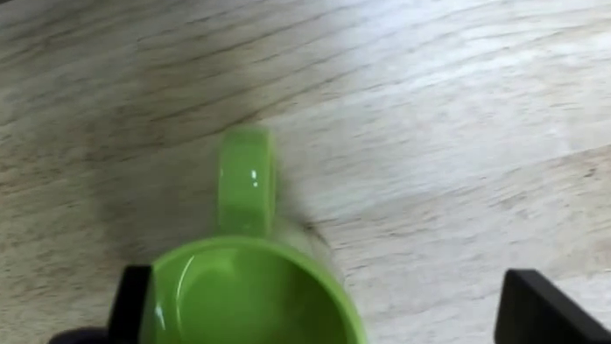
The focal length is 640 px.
Is the separation between pixel (161, 16) and the camera under 20 centimetres?
Options: No | Yes
Answer: No
Guess how far pixel (448, 172) is from the lens.
Options: 15 centimetres | 29 centimetres
Answer: 29 centimetres
please estimate depth for pixel (504, 193)
Options: 29 centimetres | 15 centimetres
Answer: 29 centimetres
Give an estimate of the distance between pixel (161, 16) and pixel (448, 172).
Options: 29 centimetres | 15 centimetres
Answer: 15 centimetres
how far away is pixel (305, 69) from pixel (193, 190)
Options: 7 centimetres | 13 centimetres
Answer: 7 centimetres
Estimate depth: pixel (193, 190).
Options: 29 centimetres | 46 centimetres
Answer: 29 centimetres
Please report the distance between the lens and pixel (305, 69).
Options: 29 centimetres | 21 centimetres
Answer: 29 centimetres
